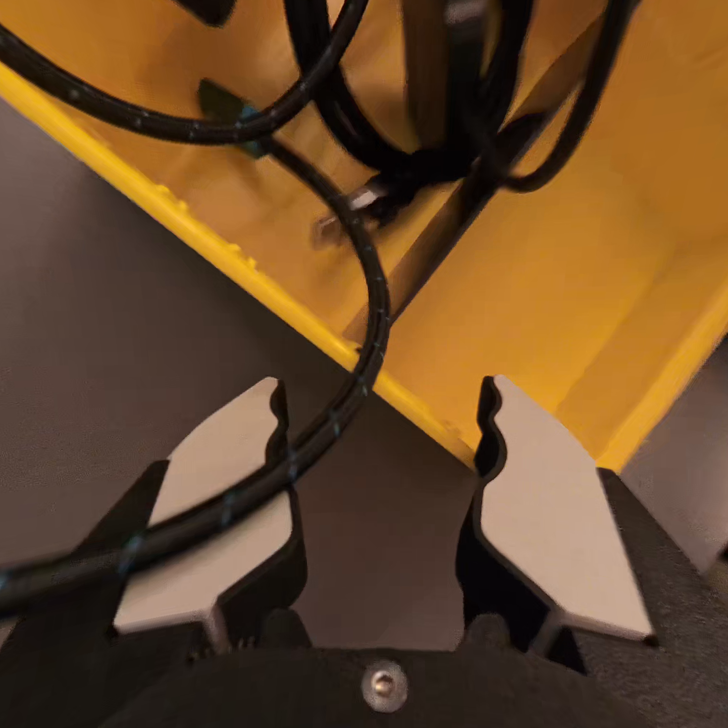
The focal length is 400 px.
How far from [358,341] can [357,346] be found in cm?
9.0

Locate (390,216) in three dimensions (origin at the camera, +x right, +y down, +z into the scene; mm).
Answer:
(14, -70, 201)

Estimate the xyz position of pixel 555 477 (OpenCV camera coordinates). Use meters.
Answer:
(0.042, 0.025, 0.082)

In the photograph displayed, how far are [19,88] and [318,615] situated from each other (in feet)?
0.793

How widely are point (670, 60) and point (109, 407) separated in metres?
0.304

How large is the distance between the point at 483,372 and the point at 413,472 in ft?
0.234

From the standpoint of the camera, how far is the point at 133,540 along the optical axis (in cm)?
6.3

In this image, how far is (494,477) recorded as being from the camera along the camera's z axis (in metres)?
0.083

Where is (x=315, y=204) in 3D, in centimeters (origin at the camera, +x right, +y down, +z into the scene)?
(-2.2, -7.6, 20.5)

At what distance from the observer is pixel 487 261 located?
0.225 m

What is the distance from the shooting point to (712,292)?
0.207 m

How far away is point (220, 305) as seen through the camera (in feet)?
0.653

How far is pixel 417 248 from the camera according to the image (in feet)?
0.674

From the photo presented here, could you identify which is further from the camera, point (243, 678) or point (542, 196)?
point (542, 196)

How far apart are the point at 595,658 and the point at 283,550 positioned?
5.1cm

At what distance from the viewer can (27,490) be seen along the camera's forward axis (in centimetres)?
18.7

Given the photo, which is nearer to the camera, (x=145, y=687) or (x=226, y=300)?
(x=145, y=687)

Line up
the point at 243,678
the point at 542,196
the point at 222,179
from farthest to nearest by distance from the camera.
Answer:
1. the point at 542,196
2. the point at 222,179
3. the point at 243,678

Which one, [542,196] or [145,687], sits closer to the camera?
[145,687]

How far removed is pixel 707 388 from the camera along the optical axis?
0.863 ft

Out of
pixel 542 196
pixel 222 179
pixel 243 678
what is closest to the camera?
pixel 243 678

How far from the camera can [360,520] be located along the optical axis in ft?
0.721

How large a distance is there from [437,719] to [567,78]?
20.6cm
